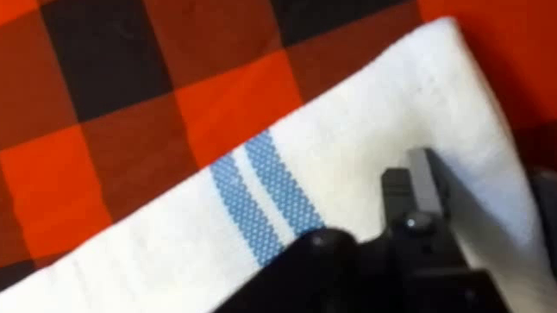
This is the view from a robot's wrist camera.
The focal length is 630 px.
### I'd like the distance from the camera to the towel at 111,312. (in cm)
About 23.2 centimetres.

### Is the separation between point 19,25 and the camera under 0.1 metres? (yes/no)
no

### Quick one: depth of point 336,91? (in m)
About 0.176 metres from the camera.

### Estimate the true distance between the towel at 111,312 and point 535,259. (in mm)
That's roughly 147 millimetres.

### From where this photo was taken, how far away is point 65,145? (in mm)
It's about 231 millimetres away.

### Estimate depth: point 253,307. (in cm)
The camera is 10.4 centimetres from point 253,307.

